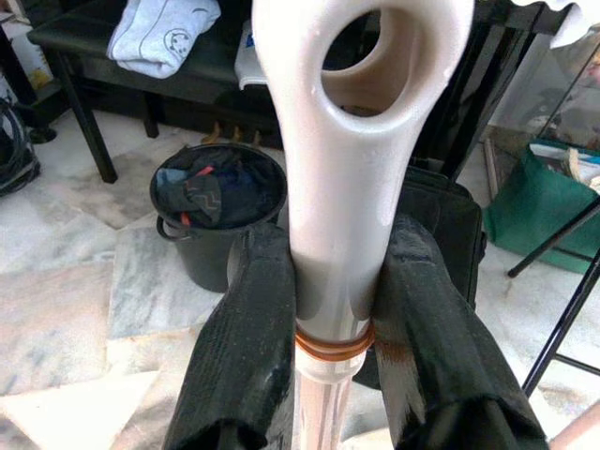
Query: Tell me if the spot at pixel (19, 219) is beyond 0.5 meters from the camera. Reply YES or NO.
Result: YES
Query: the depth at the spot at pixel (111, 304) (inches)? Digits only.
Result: 37.0
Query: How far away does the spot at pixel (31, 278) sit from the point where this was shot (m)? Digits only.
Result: 0.967
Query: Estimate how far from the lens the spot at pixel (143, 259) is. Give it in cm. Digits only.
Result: 103.1
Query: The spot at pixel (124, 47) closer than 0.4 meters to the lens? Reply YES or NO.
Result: NO
